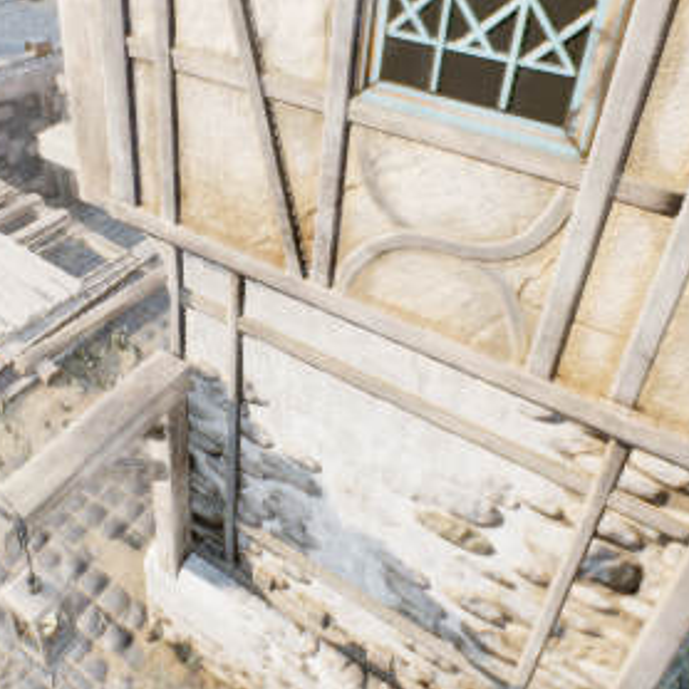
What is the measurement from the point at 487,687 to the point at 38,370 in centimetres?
562

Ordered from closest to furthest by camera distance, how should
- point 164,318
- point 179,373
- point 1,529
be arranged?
point 1,529 → point 179,373 → point 164,318

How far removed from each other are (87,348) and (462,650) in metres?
5.67

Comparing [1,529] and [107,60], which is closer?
[107,60]

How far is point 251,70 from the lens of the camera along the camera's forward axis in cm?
322

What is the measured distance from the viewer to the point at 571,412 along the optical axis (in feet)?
11.3

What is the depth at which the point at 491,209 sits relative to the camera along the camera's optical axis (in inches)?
123

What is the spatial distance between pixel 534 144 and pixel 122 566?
18.7 ft

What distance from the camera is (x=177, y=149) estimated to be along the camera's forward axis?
12.2ft

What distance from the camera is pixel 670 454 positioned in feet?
10.9

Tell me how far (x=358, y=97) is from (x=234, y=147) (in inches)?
28.3

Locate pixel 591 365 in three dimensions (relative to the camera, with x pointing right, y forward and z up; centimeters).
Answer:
(91, 332, -5)

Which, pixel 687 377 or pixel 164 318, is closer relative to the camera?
pixel 687 377

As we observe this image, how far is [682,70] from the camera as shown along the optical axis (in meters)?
2.53

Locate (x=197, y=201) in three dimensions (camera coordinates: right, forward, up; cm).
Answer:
(-75, 386, 72)

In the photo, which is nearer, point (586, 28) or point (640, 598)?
point (586, 28)

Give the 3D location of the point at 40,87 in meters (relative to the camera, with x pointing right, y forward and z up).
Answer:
(-6.32, 15.17, 5.34)

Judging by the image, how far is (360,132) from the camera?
3.18 m

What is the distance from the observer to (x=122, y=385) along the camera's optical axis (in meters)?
4.66

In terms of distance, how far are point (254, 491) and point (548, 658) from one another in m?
1.90

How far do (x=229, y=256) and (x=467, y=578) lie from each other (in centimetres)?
225

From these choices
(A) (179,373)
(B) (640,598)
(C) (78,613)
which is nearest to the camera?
(B) (640,598)

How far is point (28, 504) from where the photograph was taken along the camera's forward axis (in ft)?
13.0
